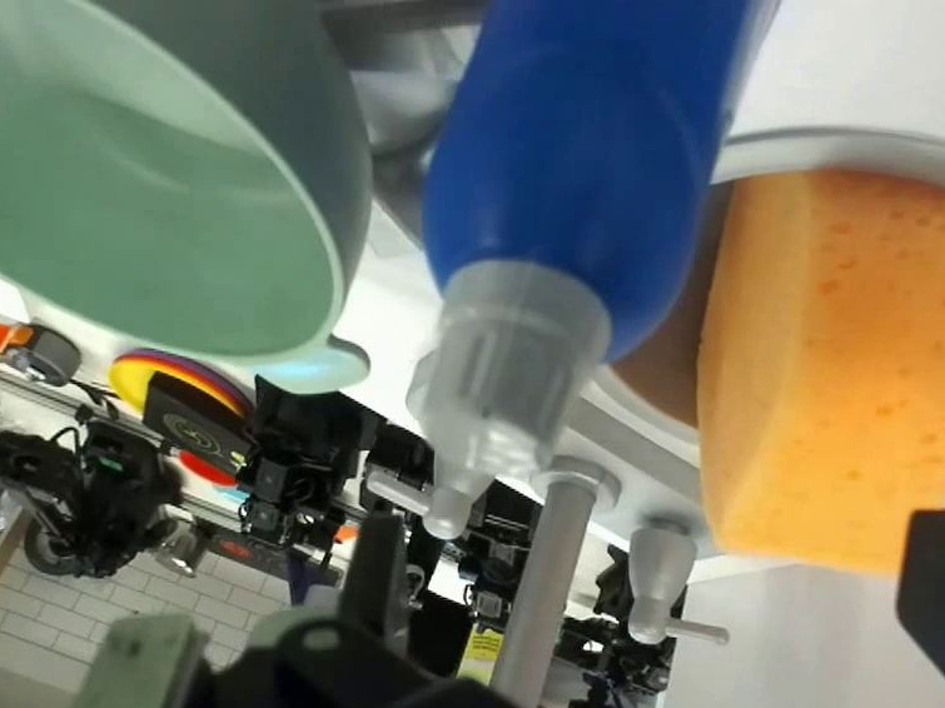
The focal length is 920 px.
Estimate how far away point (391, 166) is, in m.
0.250
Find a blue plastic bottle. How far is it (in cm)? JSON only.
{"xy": [586, 126], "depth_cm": 12.4}
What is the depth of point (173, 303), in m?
0.239
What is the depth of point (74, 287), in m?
0.239
